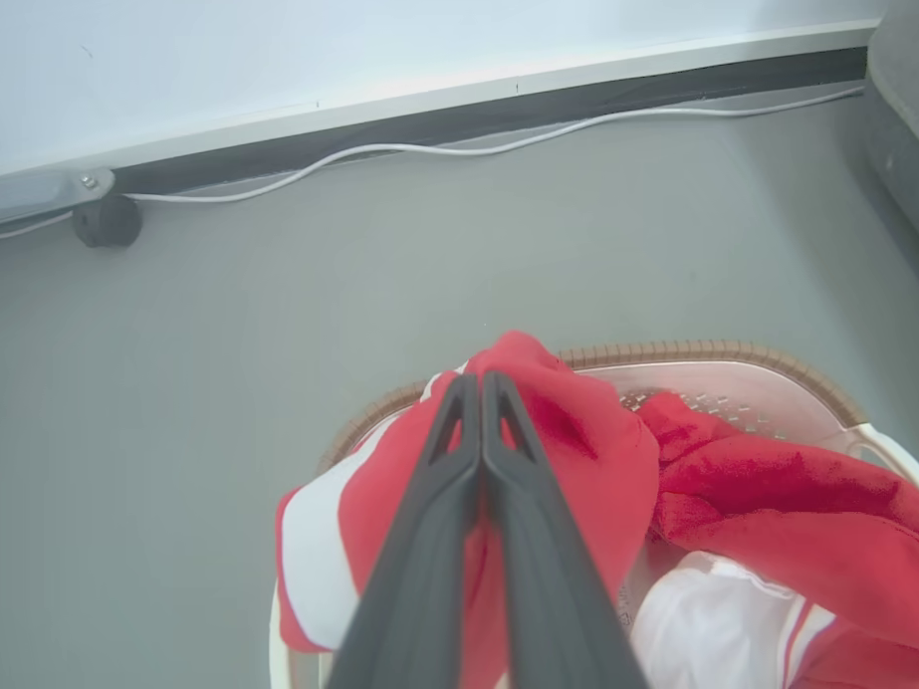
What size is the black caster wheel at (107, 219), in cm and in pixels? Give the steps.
Actual span: about 5.2 cm
Edges: (107, 197), (107, 246)
Span in the image = 246 - 197 = 49 px
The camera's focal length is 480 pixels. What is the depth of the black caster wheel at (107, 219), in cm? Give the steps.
Distance from the camera = focal length * actual span / span in the image = 480 * 5.2 / 49 = 50.9 cm
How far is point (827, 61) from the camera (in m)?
0.540
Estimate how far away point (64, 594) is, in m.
0.382
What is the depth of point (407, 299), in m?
0.474
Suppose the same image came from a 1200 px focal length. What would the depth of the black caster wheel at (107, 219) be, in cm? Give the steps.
Distance from the camera = focal length * actual span / span in the image = 1200 * 5.2 / 49 = 127.3 cm
